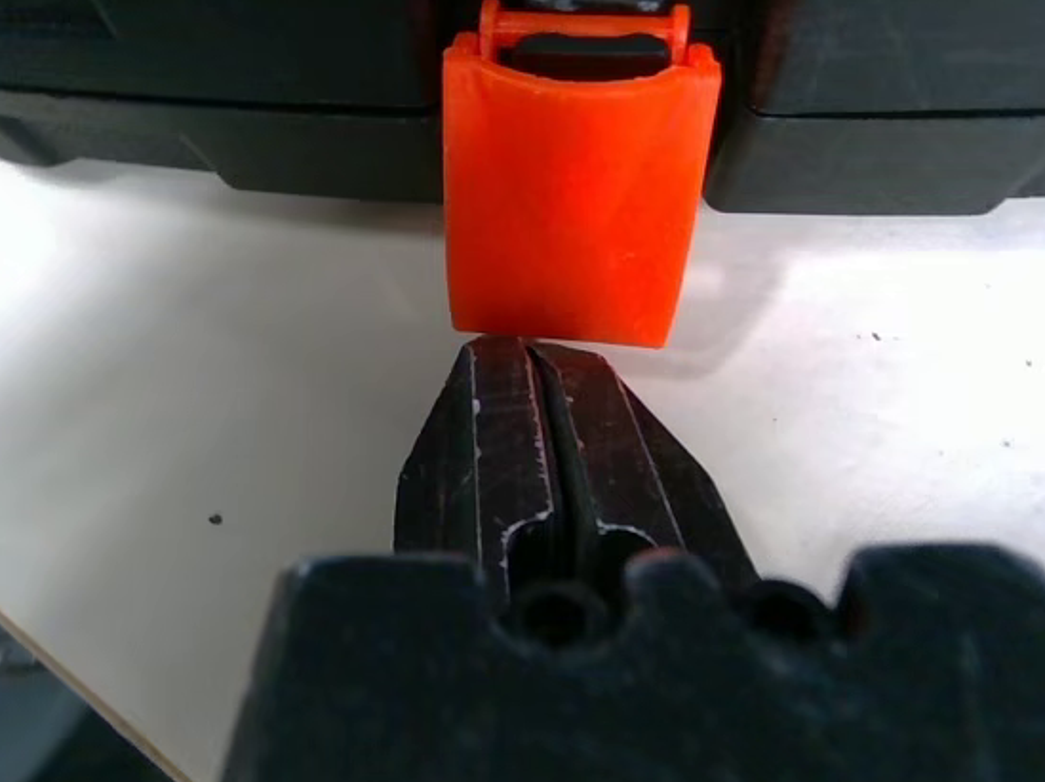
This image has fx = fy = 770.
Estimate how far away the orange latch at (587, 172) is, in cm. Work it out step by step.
Physical span ~ 2.7 cm
Edges: (443, 167), (700, 177)
Apparent span = sqrt((700 - 443)**2 + (177 - 167)**2) = 257 px
Distance = focal length * physical span / apparent span = 770 * 2.7 / 257 = 8.1 cm
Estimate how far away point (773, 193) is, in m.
0.094
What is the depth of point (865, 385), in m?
0.098
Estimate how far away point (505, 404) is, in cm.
8.2
